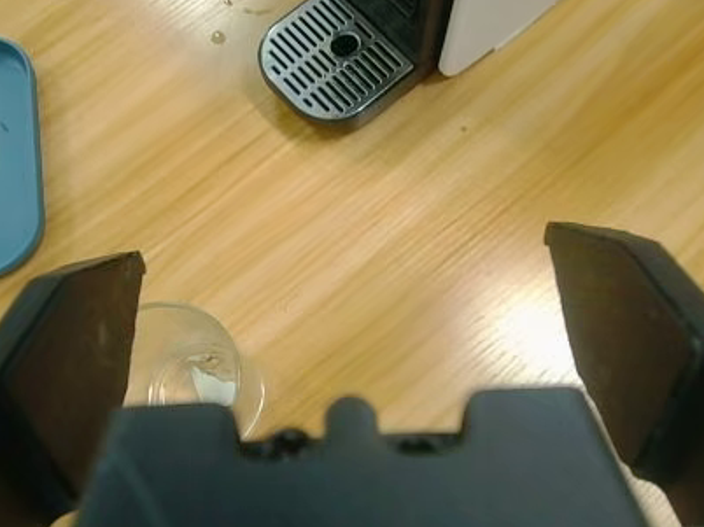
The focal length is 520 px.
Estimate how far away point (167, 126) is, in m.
0.344
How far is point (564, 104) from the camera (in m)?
0.346
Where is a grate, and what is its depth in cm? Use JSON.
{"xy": [328, 63], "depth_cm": 32.6}
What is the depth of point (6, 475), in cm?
7.7
